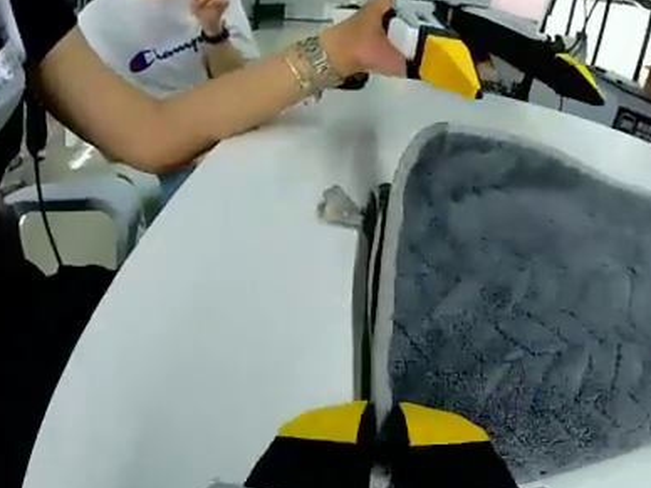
Is the surface at (421,440) less than 2 inches out from the lens? Write 1 for yes and 0 for no.
=> 0
Along the viewing direction, how far away is the surface at (252,290)? Roughly is fine. Say it as you would aloud.
=> seven inches
What's the camera depth reading for the surface at (586,245)? Roughly is fine. Say it as you would aloud.
=> seven inches
